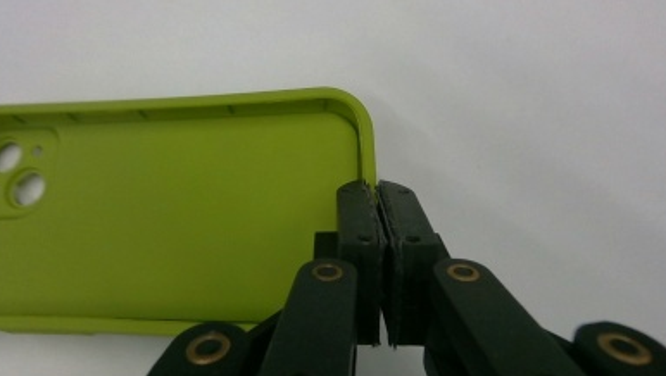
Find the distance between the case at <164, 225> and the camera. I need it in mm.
~114 millimeters

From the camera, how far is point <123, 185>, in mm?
~124 millimeters

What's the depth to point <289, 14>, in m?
~0.161 meters

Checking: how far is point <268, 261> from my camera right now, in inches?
~4.0 inches

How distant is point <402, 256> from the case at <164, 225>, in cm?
~7.7 centimeters

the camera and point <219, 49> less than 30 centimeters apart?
yes

